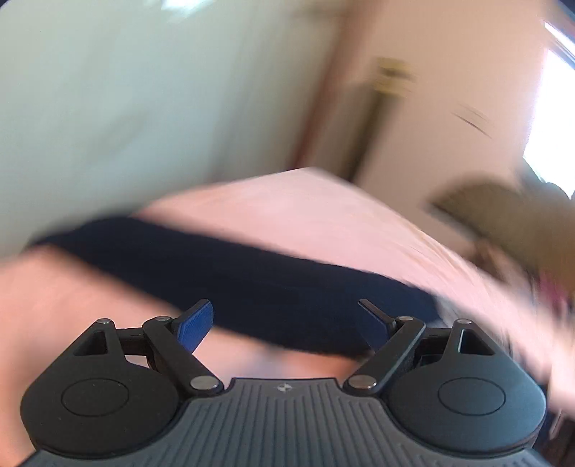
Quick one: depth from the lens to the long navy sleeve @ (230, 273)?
Roughly 24 cm
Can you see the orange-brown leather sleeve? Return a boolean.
False
